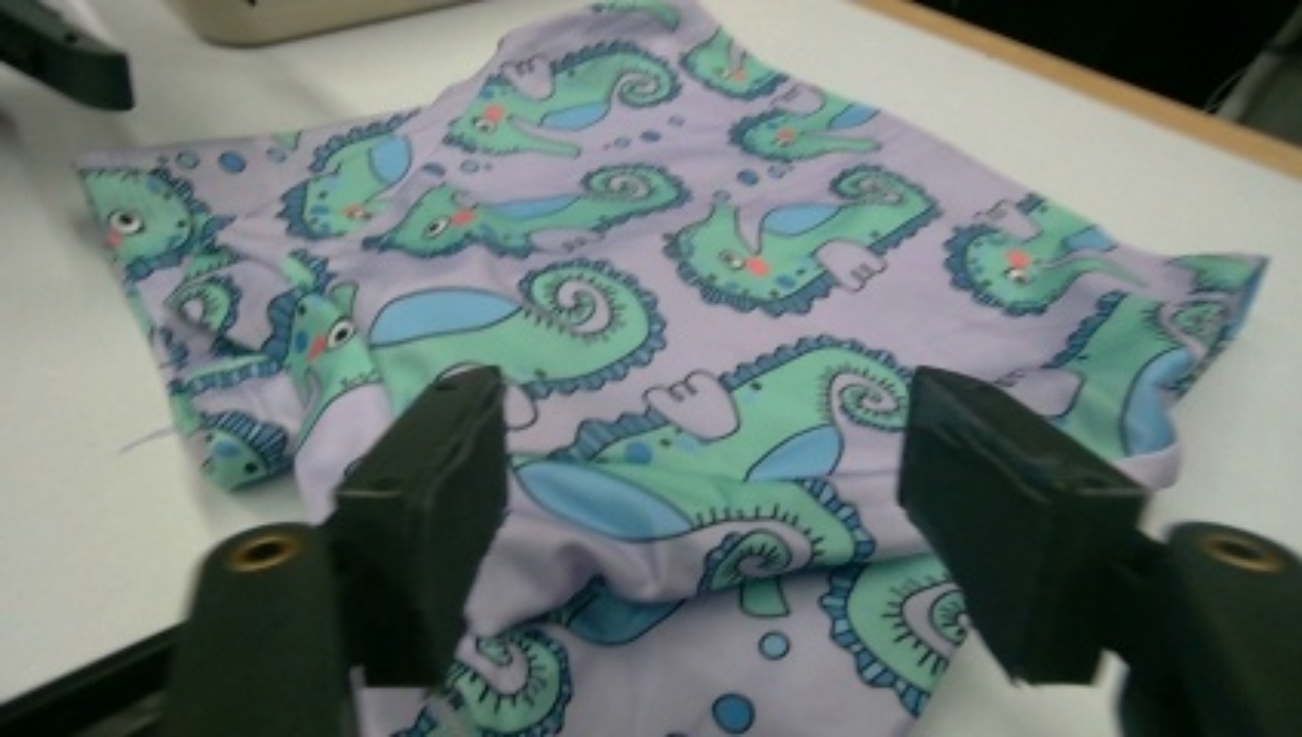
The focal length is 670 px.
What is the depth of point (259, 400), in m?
0.17
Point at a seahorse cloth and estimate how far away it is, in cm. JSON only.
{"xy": [643, 225], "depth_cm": 23.3}
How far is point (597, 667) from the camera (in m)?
0.14
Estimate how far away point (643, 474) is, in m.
0.15
